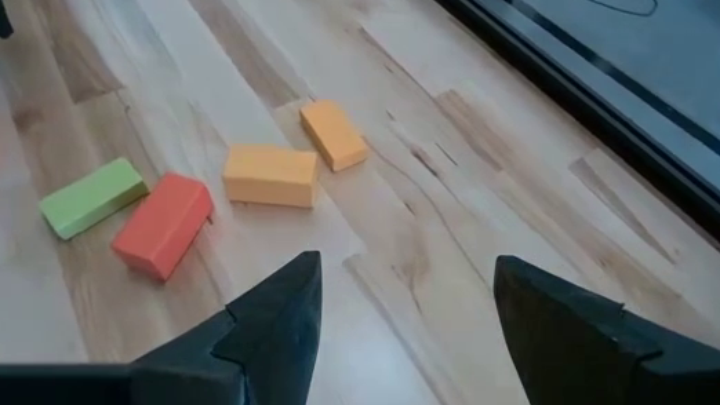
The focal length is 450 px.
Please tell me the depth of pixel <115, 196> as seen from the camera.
approx. 304 mm

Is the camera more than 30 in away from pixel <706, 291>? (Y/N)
N

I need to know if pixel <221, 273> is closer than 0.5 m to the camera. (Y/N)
Y

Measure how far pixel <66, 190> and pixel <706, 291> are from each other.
approx. 442 mm

